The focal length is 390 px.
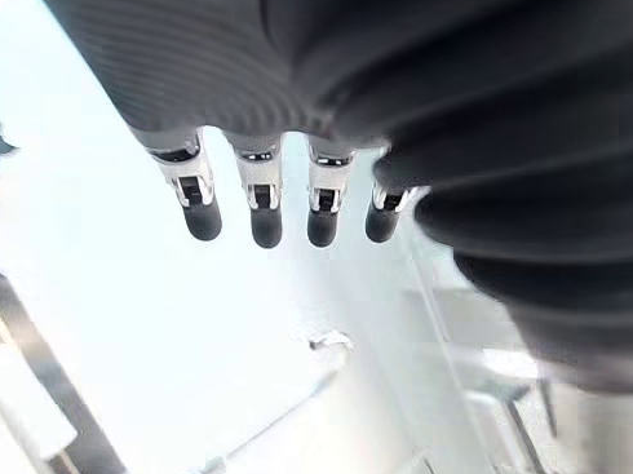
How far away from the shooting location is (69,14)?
7.4 centimetres

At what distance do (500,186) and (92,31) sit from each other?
0.077 metres

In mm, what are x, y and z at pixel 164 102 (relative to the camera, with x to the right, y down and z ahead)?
(-32, -28, 86)

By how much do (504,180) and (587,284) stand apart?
0.023 meters

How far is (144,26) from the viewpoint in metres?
0.070

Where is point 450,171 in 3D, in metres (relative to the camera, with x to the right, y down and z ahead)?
(0.022, -0.011, 0.063)

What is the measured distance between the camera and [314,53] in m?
0.066

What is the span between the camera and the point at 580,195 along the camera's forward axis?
55 mm

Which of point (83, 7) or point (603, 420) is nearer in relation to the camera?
point (83, 7)

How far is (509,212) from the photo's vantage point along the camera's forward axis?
6.4 cm

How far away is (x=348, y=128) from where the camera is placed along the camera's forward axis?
78 mm

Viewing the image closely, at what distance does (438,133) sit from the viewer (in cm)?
6.2

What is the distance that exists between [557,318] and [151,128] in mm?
96

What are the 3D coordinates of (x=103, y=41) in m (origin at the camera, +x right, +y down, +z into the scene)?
(-0.038, -0.035, 0.075)

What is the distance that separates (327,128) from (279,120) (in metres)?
0.012

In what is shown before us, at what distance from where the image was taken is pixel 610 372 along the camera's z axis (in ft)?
0.276

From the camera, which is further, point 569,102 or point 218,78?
point 218,78

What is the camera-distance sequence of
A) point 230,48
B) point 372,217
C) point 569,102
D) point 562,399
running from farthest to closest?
1. point 372,217
2. point 562,399
3. point 230,48
4. point 569,102

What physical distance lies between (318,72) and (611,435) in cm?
11.5

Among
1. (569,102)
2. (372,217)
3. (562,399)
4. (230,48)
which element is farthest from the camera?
(372,217)

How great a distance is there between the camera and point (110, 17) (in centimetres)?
6.9

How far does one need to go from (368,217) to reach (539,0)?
12.9cm

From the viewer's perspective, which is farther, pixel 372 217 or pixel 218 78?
pixel 372 217
